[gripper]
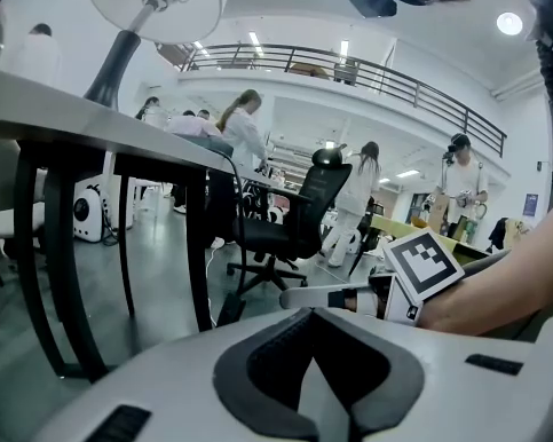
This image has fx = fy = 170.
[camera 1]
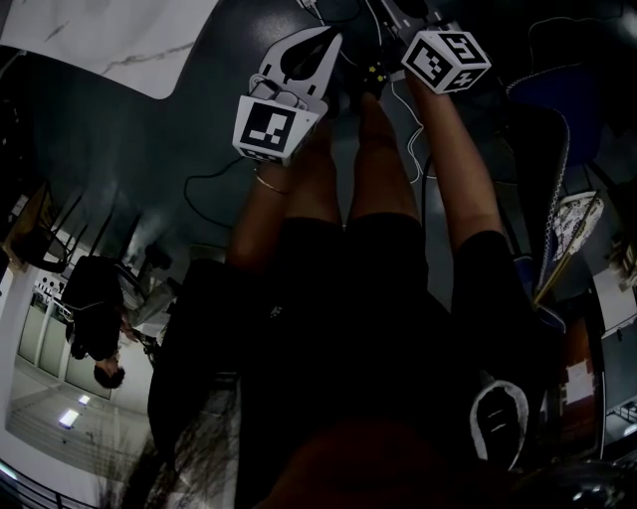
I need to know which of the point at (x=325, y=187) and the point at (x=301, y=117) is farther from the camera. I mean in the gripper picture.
the point at (x=301, y=117)

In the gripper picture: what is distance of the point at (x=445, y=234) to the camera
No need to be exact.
3 feet

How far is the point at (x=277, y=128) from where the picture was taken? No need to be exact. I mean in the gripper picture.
15 feet

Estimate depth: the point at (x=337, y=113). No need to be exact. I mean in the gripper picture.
9 feet

